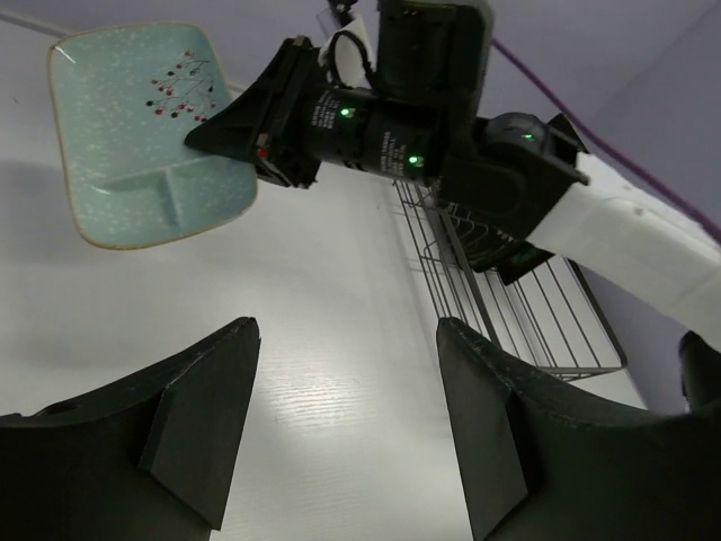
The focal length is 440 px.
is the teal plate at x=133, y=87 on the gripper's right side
no
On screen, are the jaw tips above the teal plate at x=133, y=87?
no
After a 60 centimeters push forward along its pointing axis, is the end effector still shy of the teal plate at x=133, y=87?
no
